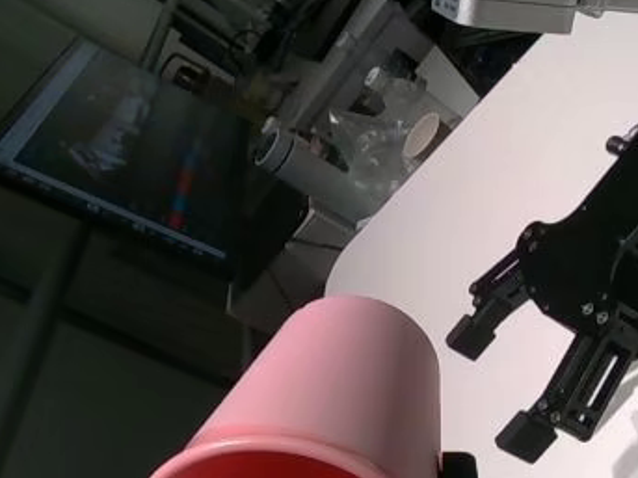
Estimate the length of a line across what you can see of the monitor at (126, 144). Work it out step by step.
Real size ~ 36.2 cm
Opposite edges: (21, 102), (242, 191)
Size in pixels = sqrt((242 - 21)**2 + (191 - 102)**2) = 238 px
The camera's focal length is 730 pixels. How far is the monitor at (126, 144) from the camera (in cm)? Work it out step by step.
Depth = focal length * real size / size in pixels = 730 * 36.2 / 238 = 111.0 cm
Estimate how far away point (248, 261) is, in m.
1.361
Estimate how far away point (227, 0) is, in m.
3.195
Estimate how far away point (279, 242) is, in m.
1.262
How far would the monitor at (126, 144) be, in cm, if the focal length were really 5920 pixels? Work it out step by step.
Depth = focal length * real size / size in pixels = 5920 * 36.2 / 238 = 900.4 cm
